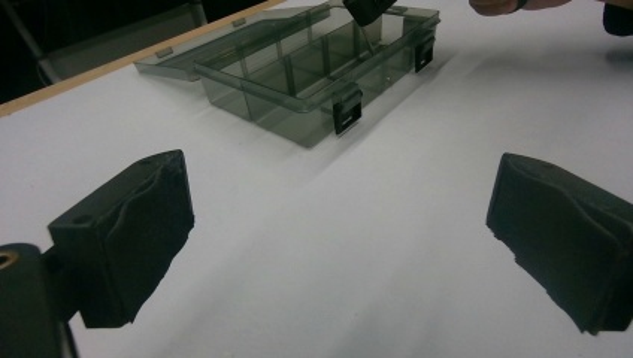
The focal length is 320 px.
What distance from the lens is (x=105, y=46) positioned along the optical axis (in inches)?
58.20

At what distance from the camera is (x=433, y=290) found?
0.148 metres

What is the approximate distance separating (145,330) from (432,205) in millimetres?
160

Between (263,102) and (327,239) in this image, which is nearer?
(327,239)

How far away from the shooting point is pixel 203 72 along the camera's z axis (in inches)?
10.46

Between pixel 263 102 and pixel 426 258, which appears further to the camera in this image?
pixel 263 102

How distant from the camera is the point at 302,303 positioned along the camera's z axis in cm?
14.9

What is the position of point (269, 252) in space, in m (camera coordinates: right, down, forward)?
(-0.024, 0.040, 0.172)

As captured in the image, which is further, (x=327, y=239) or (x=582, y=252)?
(x=327, y=239)

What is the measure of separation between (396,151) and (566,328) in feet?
0.432

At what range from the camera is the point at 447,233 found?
170 millimetres

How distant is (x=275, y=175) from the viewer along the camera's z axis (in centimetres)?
21.8

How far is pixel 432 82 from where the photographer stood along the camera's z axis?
0.957 ft

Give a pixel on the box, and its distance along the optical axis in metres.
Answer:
(299, 82), 0.289 metres

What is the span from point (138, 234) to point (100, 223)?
0.011m

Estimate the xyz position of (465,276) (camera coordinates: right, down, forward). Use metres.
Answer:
(0.070, 0.046, 0.151)

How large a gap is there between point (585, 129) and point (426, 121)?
0.350ft

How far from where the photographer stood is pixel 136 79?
35.9 centimetres
